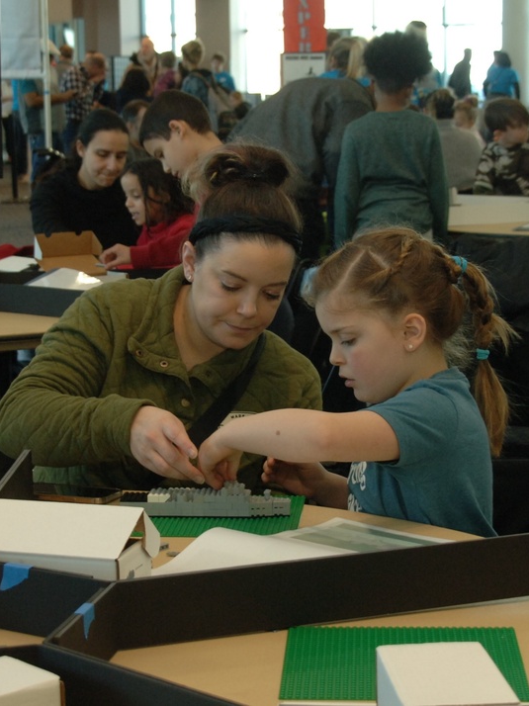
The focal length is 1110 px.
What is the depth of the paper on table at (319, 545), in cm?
132.8
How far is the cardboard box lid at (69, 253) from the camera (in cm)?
460.5
